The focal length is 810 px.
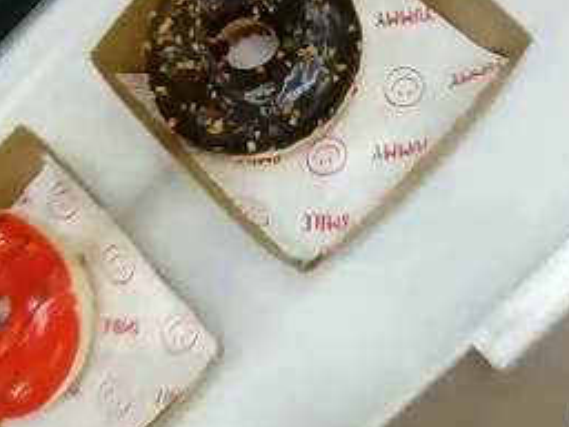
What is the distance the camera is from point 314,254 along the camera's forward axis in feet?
1.11

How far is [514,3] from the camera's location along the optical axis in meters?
0.33

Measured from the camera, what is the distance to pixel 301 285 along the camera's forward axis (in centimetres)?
34.1

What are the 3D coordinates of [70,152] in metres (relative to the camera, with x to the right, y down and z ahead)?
(-0.101, -0.029, 0.369)

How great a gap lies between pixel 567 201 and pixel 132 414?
208mm

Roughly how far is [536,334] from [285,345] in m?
0.10

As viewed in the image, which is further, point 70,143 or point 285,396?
point 70,143

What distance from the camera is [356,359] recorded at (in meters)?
0.33

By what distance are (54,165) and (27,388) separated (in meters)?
0.10

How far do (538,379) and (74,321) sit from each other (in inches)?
7.83

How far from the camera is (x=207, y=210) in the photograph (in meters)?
0.35

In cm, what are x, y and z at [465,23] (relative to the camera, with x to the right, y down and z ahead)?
(7.7, -8.0, 32.8)

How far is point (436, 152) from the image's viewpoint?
0.33 metres

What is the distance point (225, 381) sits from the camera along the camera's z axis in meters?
0.34

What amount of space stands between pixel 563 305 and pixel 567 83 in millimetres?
94

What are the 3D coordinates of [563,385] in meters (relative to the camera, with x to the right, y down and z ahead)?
(0.116, 0.072, 0.316)

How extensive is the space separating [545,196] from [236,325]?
141 millimetres

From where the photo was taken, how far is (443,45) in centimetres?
33.4

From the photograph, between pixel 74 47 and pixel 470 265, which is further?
pixel 74 47

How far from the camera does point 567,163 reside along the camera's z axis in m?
0.32
